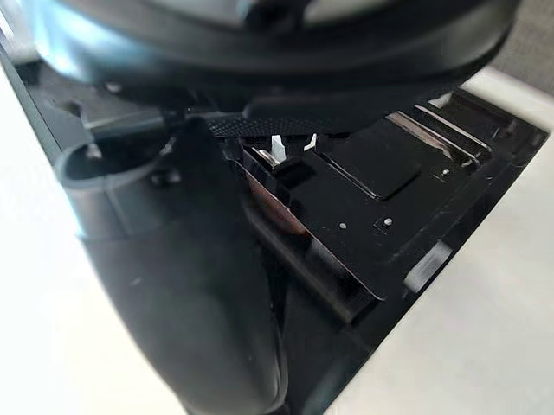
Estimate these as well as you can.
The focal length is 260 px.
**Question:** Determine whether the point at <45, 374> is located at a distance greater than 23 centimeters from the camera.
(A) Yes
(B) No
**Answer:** (B)

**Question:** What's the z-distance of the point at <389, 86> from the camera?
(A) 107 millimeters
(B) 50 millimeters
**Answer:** (B)

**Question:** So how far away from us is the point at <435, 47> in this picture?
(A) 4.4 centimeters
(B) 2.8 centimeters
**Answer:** (A)

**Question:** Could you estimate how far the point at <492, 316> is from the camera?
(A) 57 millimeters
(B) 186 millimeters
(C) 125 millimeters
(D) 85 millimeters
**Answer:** (B)

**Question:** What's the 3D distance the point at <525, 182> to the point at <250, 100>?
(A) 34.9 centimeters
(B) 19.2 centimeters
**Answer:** (A)

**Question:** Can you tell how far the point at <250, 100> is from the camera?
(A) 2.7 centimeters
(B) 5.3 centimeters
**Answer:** (B)

